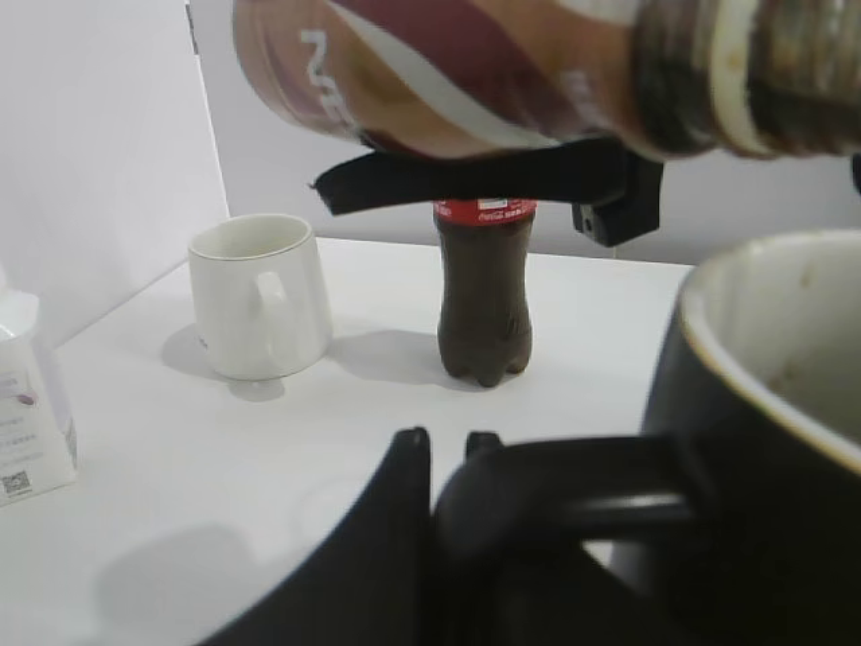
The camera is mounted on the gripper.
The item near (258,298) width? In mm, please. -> Roughly 87 mm
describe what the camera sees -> A gripper at a white table with a dark cup and a brown-and-white labelled container up close, and a white mug, a cola bottle and a white carton further back.
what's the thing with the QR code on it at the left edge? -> a white carton
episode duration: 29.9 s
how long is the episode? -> The episode is 29.9 s long.
